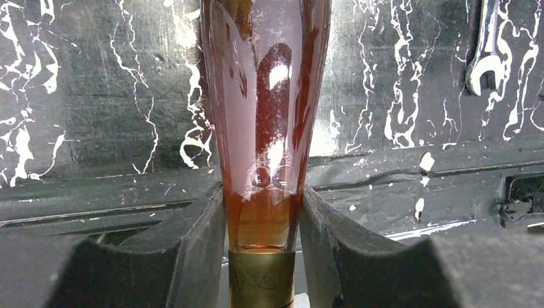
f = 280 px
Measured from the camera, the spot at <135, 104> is 22 centimeters away.
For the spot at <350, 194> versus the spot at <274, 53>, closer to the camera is the spot at <274, 53>.
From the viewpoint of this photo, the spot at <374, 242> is 7 centimeters away.
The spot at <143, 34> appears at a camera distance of 22 centimeters.
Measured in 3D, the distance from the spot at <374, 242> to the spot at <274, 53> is 8 centimeters.
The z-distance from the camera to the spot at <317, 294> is 10 centimeters.
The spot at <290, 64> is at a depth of 12 centimeters.
